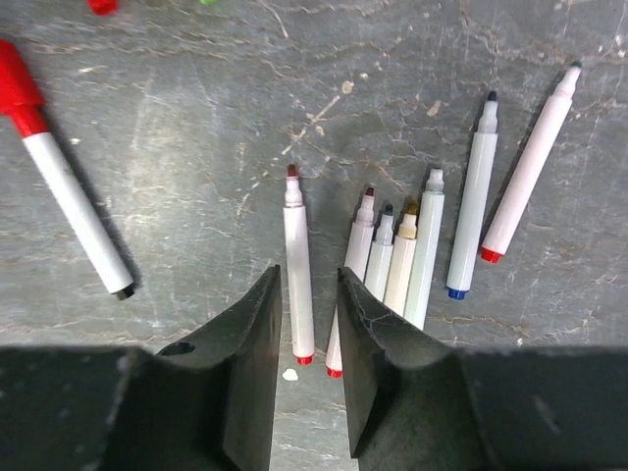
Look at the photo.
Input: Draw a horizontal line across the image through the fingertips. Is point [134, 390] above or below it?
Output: below
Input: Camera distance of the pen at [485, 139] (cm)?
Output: 15.2 cm
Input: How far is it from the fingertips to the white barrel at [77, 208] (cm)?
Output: 9.5 cm
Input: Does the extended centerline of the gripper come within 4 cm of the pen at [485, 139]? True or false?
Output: false
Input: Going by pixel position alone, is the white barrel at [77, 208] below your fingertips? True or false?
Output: false
